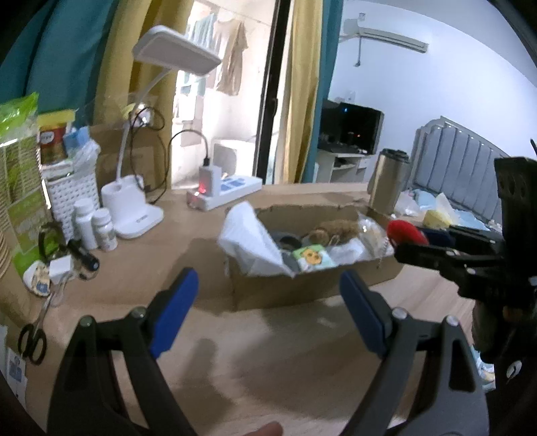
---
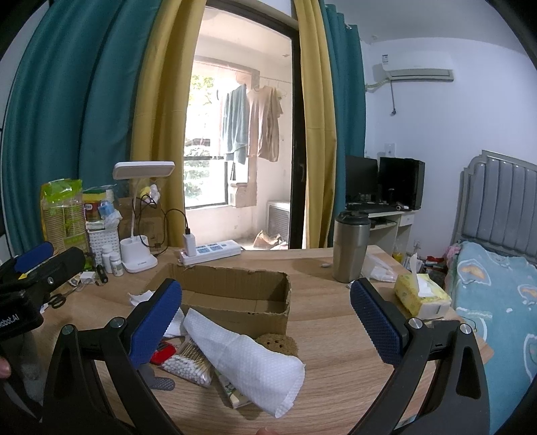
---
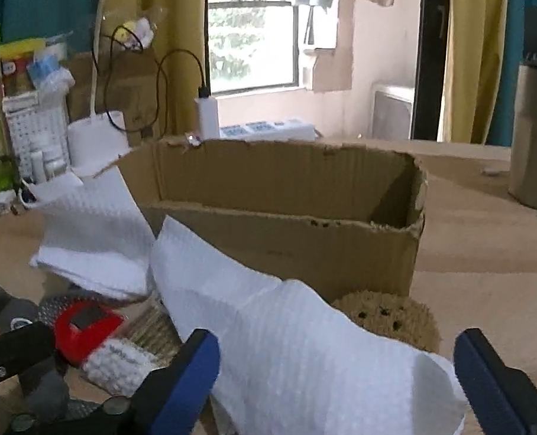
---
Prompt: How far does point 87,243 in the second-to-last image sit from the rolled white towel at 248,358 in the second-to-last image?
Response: 0.56 metres

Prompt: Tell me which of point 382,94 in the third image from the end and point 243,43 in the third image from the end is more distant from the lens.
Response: point 382,94 in the third image from the end

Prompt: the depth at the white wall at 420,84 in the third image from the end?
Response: 1.36 metres

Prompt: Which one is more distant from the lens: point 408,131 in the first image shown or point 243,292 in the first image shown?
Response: point 408,131 in the first image shown

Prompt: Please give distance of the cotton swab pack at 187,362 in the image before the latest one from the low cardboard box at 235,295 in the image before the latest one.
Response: 0.20 metres

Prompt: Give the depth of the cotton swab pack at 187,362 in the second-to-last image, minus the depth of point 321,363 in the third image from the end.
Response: 0.05 metres

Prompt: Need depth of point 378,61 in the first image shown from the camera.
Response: 1.50 metres

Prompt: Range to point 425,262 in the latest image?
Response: 0.26 metres

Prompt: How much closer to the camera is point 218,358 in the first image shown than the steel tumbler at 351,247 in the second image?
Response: 0.28 metres

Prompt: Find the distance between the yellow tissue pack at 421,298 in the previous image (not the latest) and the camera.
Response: 0.28 metres

